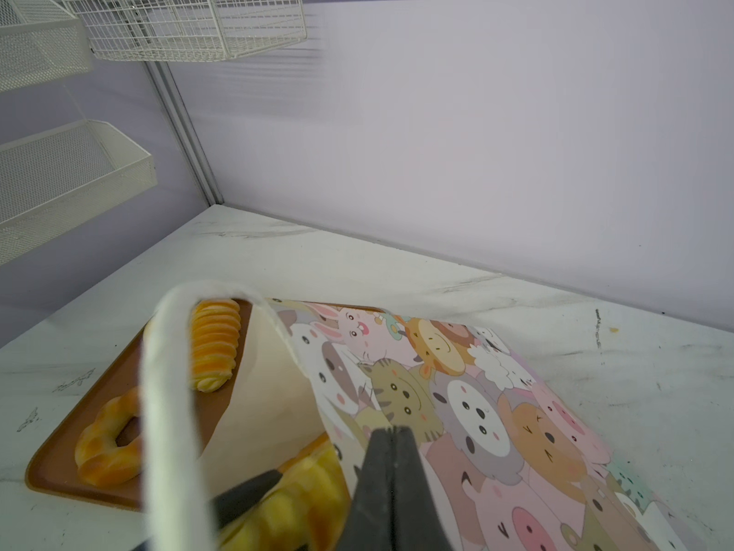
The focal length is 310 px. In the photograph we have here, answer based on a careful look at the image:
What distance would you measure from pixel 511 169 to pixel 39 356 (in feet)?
2.46

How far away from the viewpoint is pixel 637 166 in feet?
1.17

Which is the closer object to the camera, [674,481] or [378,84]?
[674,481]

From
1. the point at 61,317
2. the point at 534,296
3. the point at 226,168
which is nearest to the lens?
the point at 534,296

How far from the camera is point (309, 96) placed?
52.5cm

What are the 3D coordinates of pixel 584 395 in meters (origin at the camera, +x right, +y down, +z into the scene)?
(0.267, 0.137, 0.361)

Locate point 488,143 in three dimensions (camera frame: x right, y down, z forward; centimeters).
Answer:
(17.7, -17.8, 42.7)

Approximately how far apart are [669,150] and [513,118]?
181mm

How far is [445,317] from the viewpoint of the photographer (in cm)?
46.7

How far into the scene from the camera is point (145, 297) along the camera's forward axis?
1.879ft

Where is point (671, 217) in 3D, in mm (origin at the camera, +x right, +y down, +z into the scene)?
(398, -70, 371)

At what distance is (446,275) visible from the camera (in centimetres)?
52.7

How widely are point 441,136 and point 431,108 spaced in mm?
40

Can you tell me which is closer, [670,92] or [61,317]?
[670,92]

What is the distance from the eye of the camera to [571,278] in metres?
0.49

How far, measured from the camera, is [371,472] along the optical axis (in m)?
0.07

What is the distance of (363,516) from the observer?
0.212 feet

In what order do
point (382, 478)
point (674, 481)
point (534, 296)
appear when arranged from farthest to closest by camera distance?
point (534, 296), point (674, 481), point (382, 478)

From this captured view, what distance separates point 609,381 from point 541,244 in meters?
0.20

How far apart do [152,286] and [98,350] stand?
12.9 cm

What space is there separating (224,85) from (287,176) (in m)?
0.19

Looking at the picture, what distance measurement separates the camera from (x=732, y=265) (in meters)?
0.37

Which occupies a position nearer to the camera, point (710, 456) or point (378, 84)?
point (710, 456)
